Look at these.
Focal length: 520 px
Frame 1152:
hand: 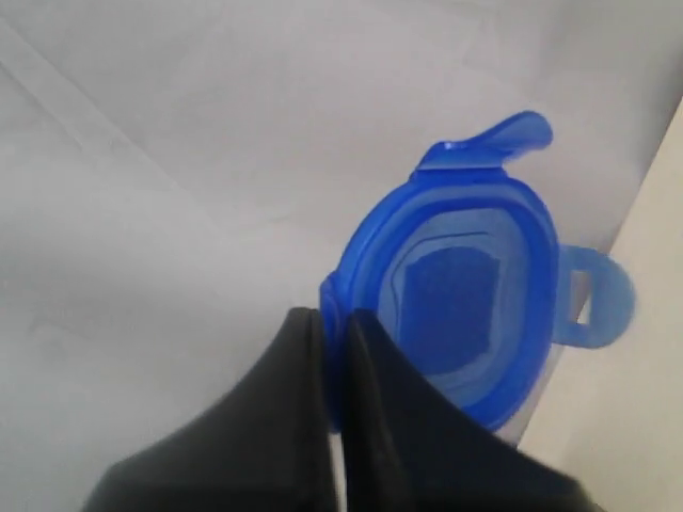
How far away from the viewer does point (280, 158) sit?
Estimated at 15.9 inches.
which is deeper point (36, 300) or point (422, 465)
Point (36, 300), I'd say.
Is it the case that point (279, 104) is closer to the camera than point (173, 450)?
no
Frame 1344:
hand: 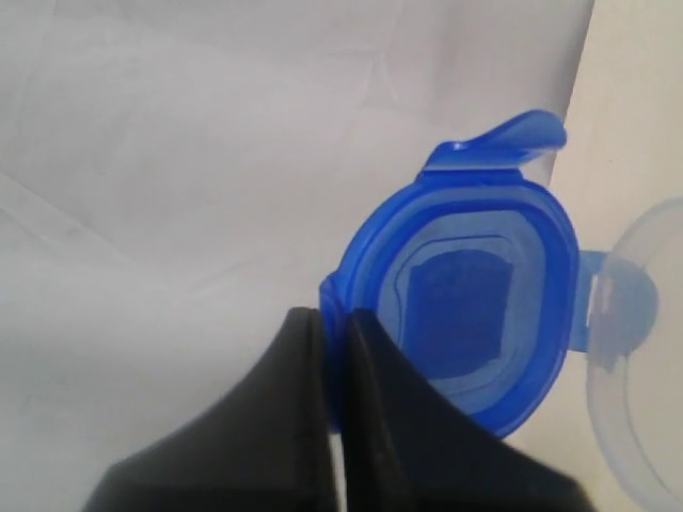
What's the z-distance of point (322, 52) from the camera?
I'd estimate 17.8 inches.
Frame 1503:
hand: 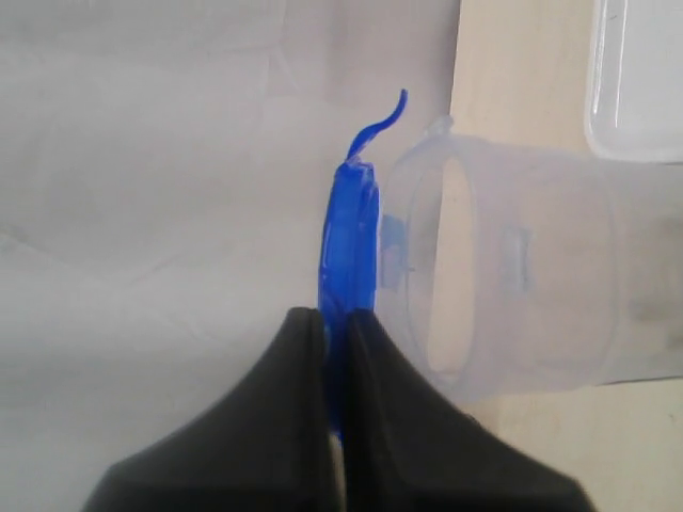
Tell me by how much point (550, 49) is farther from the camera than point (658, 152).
Approximately 3.9 inches.
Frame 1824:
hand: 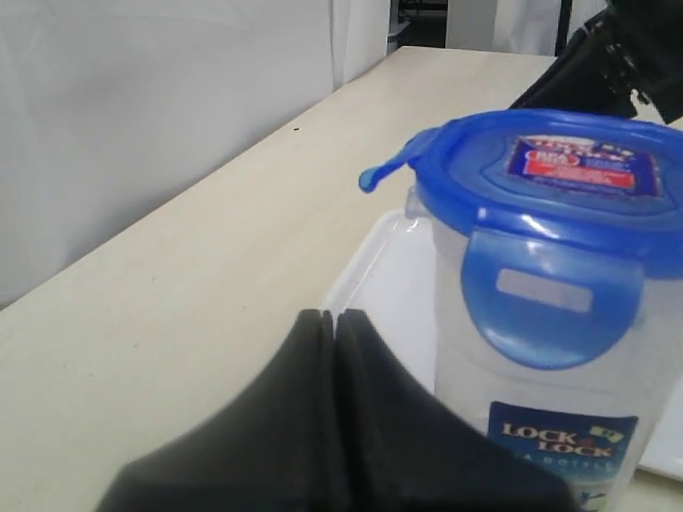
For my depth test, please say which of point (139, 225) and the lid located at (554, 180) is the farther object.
Point (139, 225) is further.
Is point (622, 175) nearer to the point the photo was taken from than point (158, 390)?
yes
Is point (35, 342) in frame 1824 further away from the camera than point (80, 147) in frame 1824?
no
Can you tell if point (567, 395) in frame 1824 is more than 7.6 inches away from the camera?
no
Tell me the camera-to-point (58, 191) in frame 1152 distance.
Approximately 14.9 inches.
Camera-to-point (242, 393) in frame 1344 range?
Close to 3.2 inches.
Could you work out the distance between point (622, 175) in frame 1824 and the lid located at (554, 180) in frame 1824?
Roughly 0.7 inches in a straight line.
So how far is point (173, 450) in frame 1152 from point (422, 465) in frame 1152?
Around 1.1 inches, point to point.
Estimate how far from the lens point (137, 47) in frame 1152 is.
Estimated at 14.8 inches.
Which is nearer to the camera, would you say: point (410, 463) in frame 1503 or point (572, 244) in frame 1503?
Going with point (410, 463) in frame 1503.
